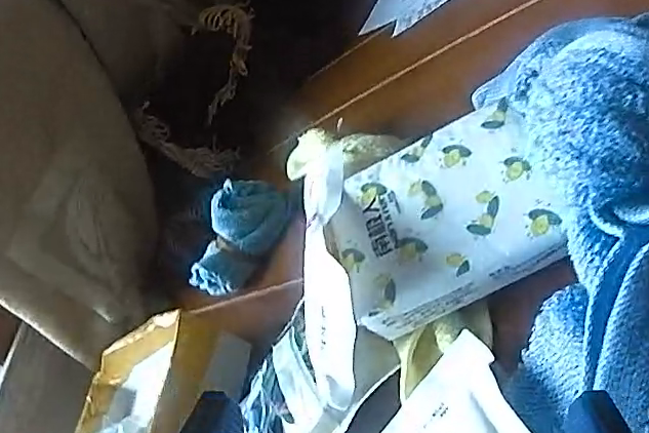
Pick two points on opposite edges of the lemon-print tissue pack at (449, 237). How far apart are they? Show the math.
True size ≈ 5.7 cm
Edge pixels: (405, 146), (479, 300)
Apparent size = √((479 − 405)² + (300 − 146)²) = 171 px
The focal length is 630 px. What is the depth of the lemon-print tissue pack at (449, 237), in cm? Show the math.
Distance = focal length × true size ÷ apparent size = 630 × 5.7 ÷ 171 = 21.0 cm
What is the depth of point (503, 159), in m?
0.193
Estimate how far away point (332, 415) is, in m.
0.223
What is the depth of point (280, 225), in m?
0.367
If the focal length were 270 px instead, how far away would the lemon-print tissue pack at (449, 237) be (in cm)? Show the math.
Distance = focal length × true size ÷ apparent size = 270 × 5.7 ÷ 171 = 9.0 cm
